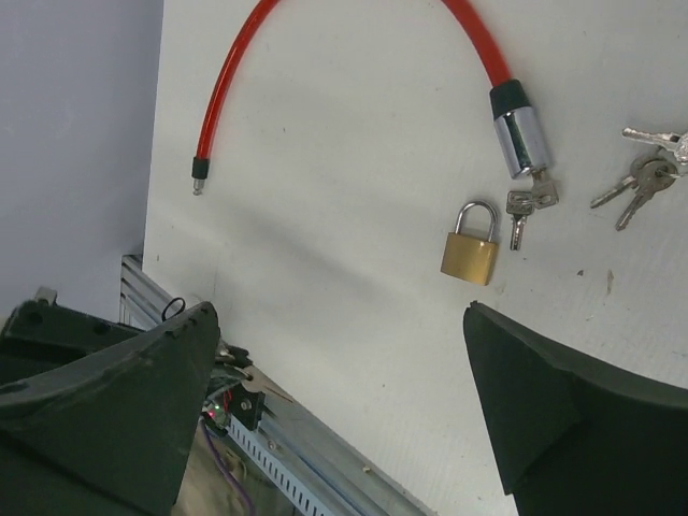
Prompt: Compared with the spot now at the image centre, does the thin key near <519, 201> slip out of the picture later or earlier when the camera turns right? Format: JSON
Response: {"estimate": "later"}

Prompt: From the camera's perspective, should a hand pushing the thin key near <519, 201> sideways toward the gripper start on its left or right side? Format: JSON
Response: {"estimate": "right"}

